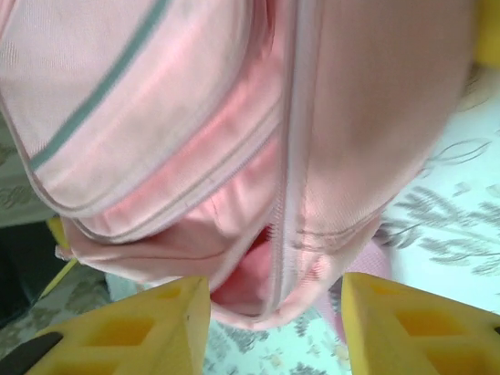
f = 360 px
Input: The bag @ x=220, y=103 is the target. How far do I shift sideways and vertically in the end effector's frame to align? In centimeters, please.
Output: left by 2.4 centimeters, then up by 2.4 centimeters
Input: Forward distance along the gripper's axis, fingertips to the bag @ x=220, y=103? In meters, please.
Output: roughly 0.090 meters
